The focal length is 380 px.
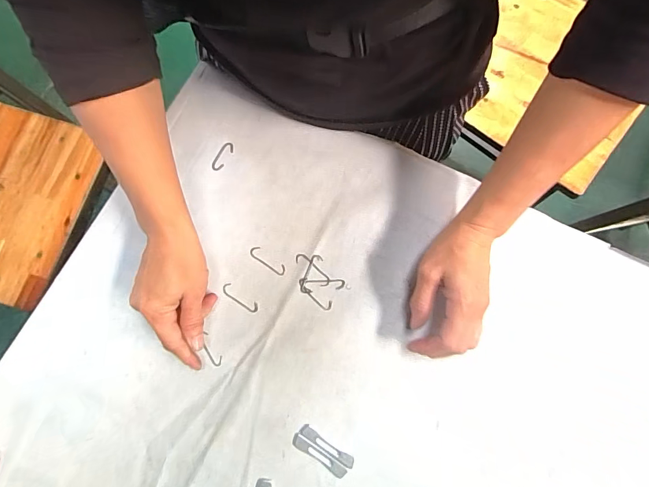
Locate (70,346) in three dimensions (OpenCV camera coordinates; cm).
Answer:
(-26.1, 10.6, 39.8)

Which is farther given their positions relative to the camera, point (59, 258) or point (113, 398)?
point (59, 258)

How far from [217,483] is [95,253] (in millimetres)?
269

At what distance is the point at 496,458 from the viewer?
35.6cm

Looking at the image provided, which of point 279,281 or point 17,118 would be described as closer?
point 279,281

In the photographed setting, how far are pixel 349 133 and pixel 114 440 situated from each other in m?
0.40

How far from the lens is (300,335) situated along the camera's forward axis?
1.264 feet

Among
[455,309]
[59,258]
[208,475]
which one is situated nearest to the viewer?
[455,309]

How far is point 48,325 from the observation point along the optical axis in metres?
0.41

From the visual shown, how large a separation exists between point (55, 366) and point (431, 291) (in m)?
0.38

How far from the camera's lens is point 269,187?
41.8 cm

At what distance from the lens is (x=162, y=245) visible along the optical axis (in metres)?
0.34

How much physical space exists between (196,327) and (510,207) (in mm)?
302

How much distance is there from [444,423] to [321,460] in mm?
124

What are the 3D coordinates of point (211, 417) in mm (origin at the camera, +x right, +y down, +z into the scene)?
(-111, 172, 377)

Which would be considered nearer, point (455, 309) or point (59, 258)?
point (455, 309)

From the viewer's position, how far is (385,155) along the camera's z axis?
16.19 inches

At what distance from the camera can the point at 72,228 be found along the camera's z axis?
612 millimetres

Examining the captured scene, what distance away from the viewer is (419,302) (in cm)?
34.3

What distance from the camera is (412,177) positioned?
407mm

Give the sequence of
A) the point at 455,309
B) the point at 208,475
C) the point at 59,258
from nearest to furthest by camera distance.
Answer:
the point at 455,309
the point at 208,475
the point at 59,258

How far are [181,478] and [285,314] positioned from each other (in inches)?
7.13

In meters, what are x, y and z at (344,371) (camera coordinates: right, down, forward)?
(0.021, 0.128, 0.377)
